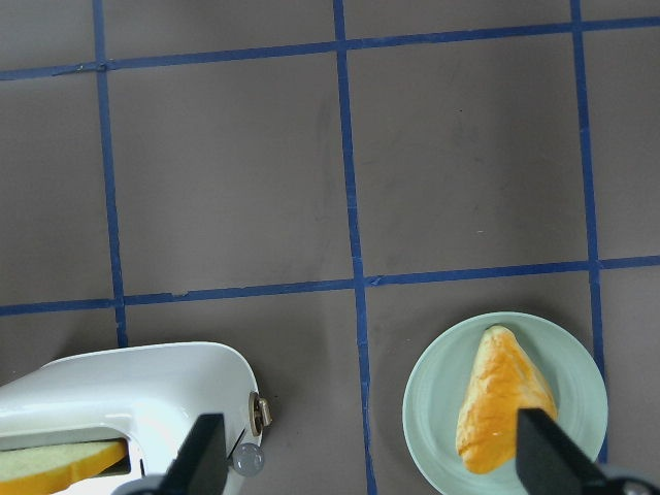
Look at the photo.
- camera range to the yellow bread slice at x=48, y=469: 27.6 cm
